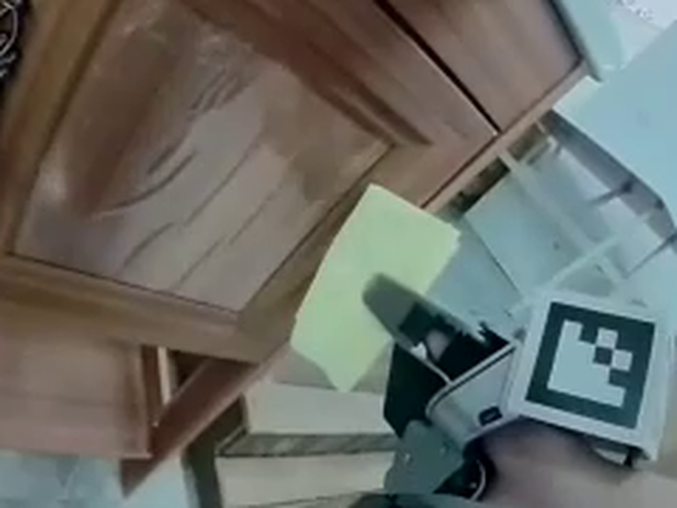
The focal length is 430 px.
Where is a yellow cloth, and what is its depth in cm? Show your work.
Pixel: (387, 238)
Edges: (316, 364), (419, 209)
Apparent span = sqrt((419 - 316)^2 + (364 - 209)^2) = 186 px
Real span ≈ 13.2 cm
Distance = focal length * real span / apparent span = 430 * 13.2 / 186 = 30.5 cm
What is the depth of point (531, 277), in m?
2.111
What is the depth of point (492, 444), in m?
0.198
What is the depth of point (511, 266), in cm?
221.0
